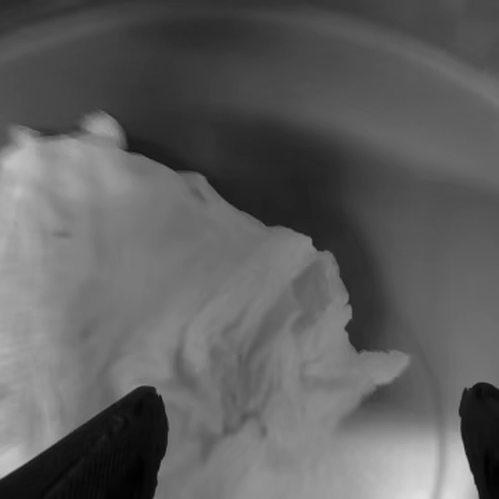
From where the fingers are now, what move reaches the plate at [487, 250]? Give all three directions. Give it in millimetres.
Right by 43 mm, up by 25 mm and forward by 26 mm.

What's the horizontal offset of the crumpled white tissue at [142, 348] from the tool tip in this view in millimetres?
Left by 39 mm.

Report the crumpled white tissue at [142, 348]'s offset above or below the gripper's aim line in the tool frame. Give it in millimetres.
Up by 4 mm.

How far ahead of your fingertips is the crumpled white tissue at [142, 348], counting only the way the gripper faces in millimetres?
15 mm.

